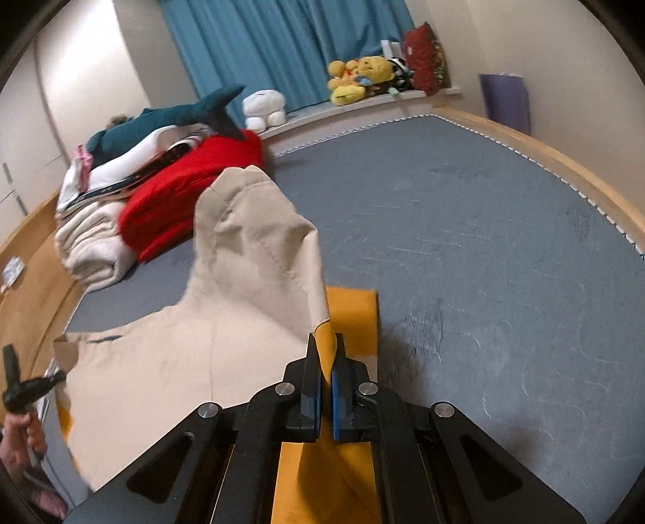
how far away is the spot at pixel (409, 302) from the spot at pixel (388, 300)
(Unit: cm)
2.9

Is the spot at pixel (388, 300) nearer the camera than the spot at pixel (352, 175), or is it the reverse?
spot at pixel (388, 300)

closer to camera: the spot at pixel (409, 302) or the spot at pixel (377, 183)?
spot at pixel (409, 302)

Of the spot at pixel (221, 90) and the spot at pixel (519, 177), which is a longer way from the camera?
spot at pixel (221, 90)

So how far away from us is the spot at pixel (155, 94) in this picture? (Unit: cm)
84.5

